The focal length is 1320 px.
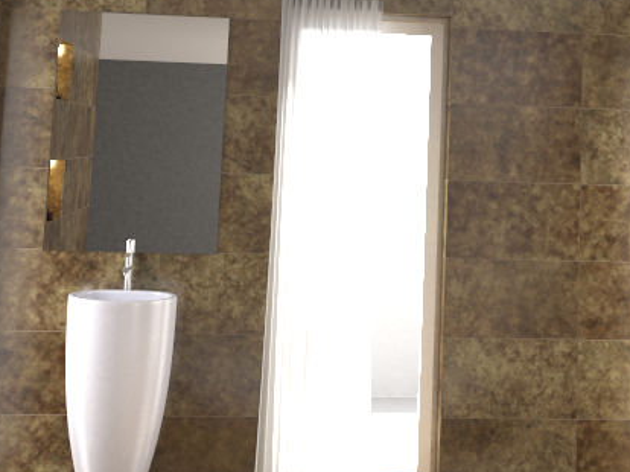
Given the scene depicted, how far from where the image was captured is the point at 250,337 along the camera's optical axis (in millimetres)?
6216

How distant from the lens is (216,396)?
6.23 m

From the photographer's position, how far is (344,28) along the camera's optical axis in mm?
6104

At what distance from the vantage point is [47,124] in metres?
6.11

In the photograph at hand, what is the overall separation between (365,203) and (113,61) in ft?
4.36

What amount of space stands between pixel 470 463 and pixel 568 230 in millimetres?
1138

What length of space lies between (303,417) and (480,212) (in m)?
1.21

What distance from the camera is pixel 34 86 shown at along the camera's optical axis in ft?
20.0

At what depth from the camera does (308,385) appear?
623cm

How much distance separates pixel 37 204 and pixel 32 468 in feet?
3.71

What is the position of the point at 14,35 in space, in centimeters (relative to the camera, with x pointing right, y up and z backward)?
(-137, 91, -607)

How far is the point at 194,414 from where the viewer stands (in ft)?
20.4

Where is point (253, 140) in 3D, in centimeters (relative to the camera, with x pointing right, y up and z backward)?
(-28, 44, -615)

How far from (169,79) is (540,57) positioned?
175 centimetres

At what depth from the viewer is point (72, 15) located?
19.9ft

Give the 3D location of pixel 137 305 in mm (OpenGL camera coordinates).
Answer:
(-731, -268, -5748)

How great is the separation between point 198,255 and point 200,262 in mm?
35

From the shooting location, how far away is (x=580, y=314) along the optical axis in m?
6.28
